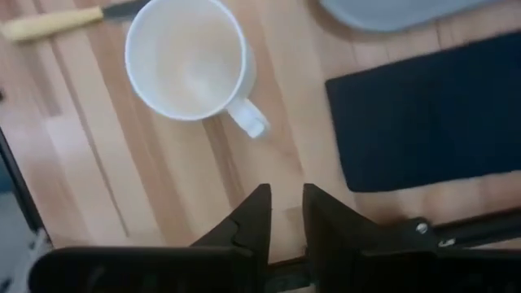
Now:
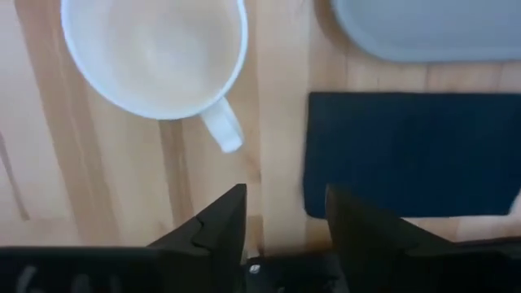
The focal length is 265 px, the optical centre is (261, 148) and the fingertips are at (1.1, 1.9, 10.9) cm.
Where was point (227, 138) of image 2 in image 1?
[252, 125]
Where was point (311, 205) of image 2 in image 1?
[353, 183]
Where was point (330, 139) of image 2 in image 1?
[355, 118]
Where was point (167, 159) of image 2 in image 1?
[219, 164]
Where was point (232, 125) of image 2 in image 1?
[254, 114]
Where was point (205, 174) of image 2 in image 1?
[252, 173]
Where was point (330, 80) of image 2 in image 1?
[341, 66]
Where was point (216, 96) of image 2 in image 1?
[234, 90]
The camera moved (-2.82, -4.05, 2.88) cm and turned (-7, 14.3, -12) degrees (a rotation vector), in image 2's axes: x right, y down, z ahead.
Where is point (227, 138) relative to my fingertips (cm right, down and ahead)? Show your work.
In image 1: (252, 125)
Lens distortion: small
Without the rotation = (252, 125) rotated by (7, -14.3, 12) degrees = (192, 82)
Shift in y = 82 - 138 = -56 px
Pixels from centre = 82 - 148 = -66 px
Depth = (focal length * move down - pixels from centre * move ahead) / shift = (265 * (-4.05) - (-66) * 2.88) / (-56) = (-1073.25 - (-190.08)) / (-56) = -883.17 / (-56) = 15.8 cm
Right of the camera = (x - centre x) * depth / focal length = (227 - 261) * 15.8 / 265 = -2.0 cm
Down from the camera = (y - centre y) * depth / focal length = (138 - 148) * 15.8 / 265 = -0.6 cm
From the fingertips = (right, down, depth) - fingertips = (-2.0, -0.6, 15.8) - (1.1, 1.9, 10.9) = (-3.1, -2.5, 4.9) cm
Between the fingers? no
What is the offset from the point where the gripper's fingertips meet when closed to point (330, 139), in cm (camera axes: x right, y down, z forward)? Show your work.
In image 1: (355, 118)
Lens distortion: small
Without the rotation = (355, 118) rotated by (7, -14.3, 12) degrees = (294, 100)
Shift in y = 100 - 139 = -39 px
Pixels from centre = 100 - 148 = -48 px
Depth = (focal length * move down - pixels from centre * move ahead) / shift = (265 * (-4.05) - (-48) * 2.88) / (-39) = (-1073.25 - (-138.24)) / (-39) = -935.01 / (-39) = 24.0 cm
Right of the camera = (x - centre x) * depth / focal length = (330 - 261) * 24.0 / 265 = 6.2 cm
Down from the camera = (y - centre y) * depth / focal length = (139 - 148) * 24.0 / 265 = -0.8 cm
From the fingertips = (right, down, depth) - fingertips = (6.2, -0.8, 24.0) - (1.1, 1.9, 10.9) = (5.1, -2.7, 13.1) cm
Between the fingers? no
